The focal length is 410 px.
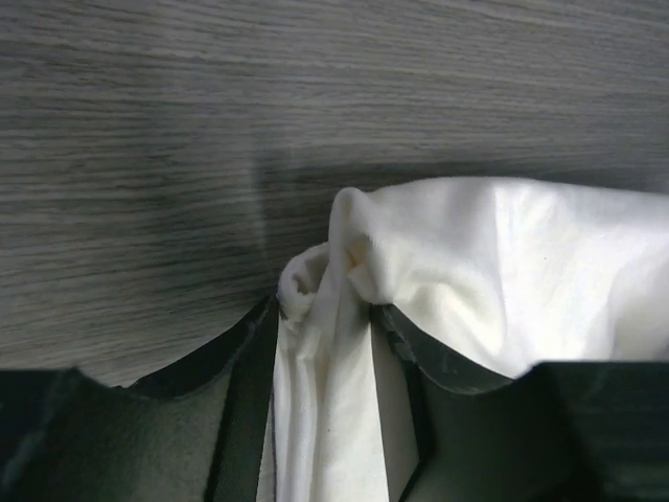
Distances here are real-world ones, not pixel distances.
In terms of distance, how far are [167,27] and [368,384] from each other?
131mm

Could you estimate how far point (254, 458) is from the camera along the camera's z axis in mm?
94

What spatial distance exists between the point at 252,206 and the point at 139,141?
0.038 m

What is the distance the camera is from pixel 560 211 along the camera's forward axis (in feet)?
0.572

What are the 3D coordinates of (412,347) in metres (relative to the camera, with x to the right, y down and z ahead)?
(0.018, 0.022, 0.096)

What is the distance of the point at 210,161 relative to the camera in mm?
125

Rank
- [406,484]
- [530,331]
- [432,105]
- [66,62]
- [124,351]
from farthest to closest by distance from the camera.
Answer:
[530,331] → [432,105] → [124,351] → [66,62] → [406,484]

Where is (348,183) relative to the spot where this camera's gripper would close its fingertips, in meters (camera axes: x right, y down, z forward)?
(0.008, -0.044, 0.001)

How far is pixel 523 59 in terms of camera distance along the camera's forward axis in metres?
0.171

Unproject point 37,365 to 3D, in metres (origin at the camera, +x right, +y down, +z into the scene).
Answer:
(-0.088, 0.033, 0.120)

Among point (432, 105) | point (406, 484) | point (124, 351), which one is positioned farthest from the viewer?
point (432, 105)

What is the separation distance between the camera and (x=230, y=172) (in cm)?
12.9

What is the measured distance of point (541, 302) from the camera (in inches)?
7.32

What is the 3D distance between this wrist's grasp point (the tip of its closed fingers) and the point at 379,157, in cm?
5.8

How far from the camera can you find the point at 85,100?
105 mm

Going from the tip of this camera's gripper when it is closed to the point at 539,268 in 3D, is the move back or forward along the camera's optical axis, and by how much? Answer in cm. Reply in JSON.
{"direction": "forward", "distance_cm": 3.0}

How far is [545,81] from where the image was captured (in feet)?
0.595

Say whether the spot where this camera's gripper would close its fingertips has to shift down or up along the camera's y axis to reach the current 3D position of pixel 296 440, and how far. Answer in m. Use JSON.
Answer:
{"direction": "down", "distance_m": 0.053}

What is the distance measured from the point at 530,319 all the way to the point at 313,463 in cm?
11.3

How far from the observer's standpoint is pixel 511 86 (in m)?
0.173

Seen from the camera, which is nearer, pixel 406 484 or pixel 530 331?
pixel 406 484

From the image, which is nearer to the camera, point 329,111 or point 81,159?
point 81,159

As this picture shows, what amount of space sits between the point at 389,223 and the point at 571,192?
0.316 ft

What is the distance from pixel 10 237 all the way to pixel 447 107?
15.0 centimetres

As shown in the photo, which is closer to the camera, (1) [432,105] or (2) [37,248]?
(2) [37,248]

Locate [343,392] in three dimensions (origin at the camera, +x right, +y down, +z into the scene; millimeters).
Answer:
(3, 50, 148)

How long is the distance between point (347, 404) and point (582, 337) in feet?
0.438
